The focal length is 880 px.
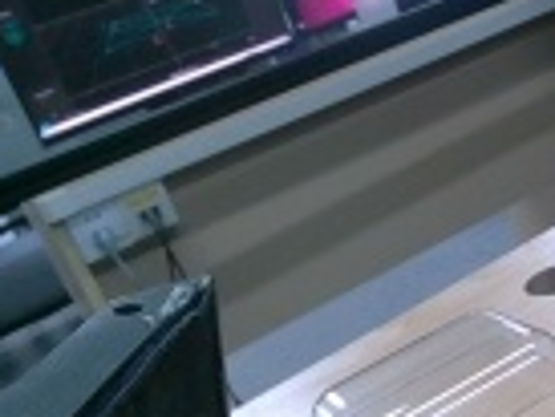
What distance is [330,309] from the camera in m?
1.56

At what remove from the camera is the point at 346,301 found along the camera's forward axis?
1.56m

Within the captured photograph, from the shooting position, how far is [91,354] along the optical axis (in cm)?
8.7

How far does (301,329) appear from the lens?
154.7 centimetres
